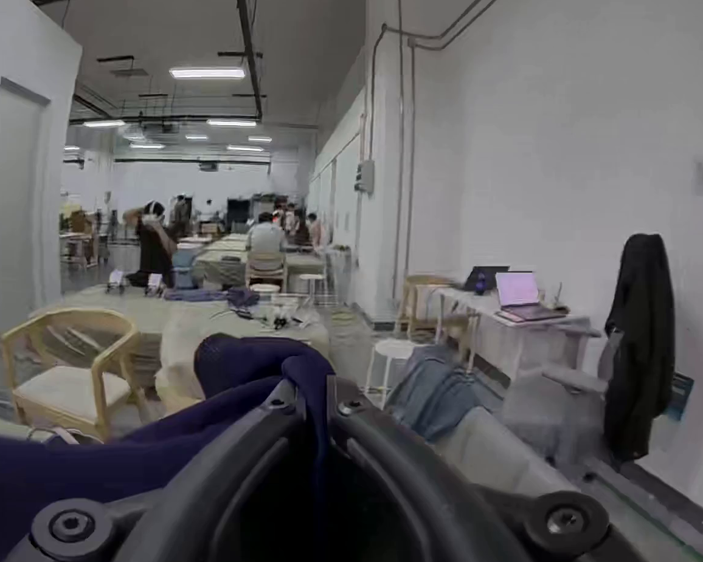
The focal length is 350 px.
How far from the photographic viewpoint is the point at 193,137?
6282 mm

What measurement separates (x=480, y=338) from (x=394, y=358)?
44.85 inches

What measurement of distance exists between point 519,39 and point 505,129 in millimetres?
718

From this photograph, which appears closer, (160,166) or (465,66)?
(465,66)

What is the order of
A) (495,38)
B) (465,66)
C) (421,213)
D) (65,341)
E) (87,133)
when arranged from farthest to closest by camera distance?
(87,133)
(421,213)
(465,66)
(495,38)
(65,341)

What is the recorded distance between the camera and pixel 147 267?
291.4 centimetres

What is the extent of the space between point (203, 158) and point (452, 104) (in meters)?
5.143

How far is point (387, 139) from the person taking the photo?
3.386 m

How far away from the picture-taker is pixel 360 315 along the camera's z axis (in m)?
4.286

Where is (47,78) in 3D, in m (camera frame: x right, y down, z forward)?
(-2.898, -1.846, 2.007)

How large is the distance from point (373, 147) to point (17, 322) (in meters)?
4.228

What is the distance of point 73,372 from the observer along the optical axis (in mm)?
1205

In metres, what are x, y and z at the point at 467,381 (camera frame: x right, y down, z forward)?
(0.263, 0.233, 0.748)

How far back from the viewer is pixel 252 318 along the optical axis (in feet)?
7.415

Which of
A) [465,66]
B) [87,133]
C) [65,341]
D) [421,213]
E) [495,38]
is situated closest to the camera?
[65,341]

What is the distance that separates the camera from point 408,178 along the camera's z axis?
3.436m

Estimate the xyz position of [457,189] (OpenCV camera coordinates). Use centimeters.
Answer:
(104.5, -86.4, 318.8)

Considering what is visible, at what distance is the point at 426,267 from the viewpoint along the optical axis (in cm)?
357.2

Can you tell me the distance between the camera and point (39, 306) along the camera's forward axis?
252.5cm

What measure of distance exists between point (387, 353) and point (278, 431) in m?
1.978

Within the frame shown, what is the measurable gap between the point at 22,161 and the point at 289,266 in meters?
3.627

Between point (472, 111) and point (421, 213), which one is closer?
point (472, 111)

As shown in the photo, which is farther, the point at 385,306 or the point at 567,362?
the point at 385,306
